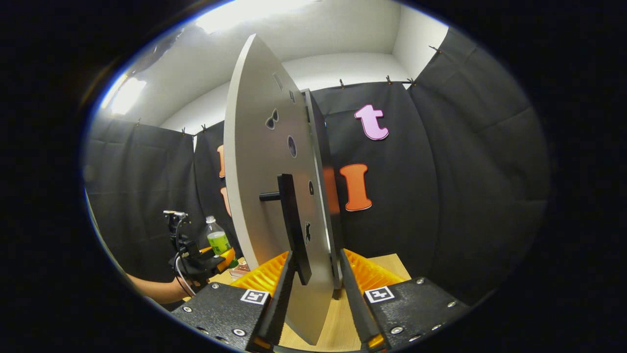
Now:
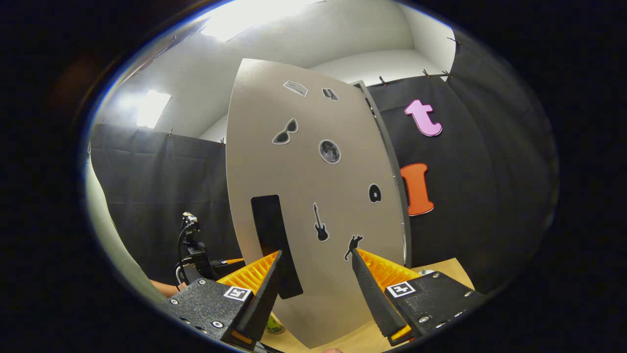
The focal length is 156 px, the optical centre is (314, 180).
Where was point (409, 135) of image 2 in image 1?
[354, 137]
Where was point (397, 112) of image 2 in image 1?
[348, 115]
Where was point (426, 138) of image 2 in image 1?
[371, 141]
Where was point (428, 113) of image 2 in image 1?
[377, 118]
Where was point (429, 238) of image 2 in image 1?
[366, 232]
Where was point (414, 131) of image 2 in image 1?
[359, 134]
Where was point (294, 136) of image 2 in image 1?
moved
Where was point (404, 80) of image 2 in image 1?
[363, 85]
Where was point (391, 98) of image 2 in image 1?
[345, 102]
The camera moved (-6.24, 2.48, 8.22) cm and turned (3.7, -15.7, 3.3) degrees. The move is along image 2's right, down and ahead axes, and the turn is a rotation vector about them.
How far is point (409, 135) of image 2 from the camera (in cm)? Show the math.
In image 1: (354, 137)
Lens distortion: too large to triangulate
Depth ≈ 65.8 cm
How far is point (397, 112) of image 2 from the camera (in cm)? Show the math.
In image 1: (348, 115)
Lens distortion: too large to triangulate
Depth ≈ 68.3 cm
